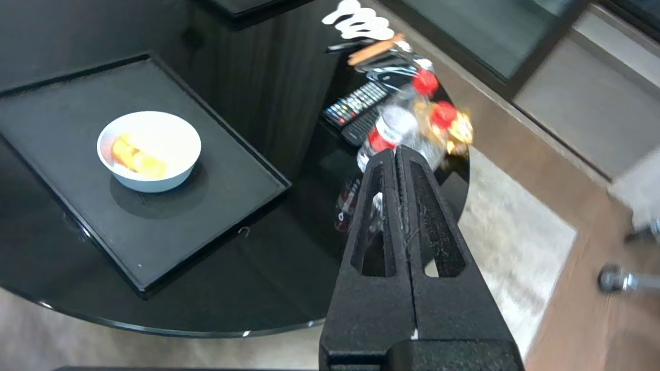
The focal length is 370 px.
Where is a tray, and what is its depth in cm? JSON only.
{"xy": [150, 228], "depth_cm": 46.9}
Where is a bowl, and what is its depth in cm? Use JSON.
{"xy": [165, 137], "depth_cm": 53.0}
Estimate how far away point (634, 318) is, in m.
1.31
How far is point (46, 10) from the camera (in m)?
0.64
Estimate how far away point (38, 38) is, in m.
0.59
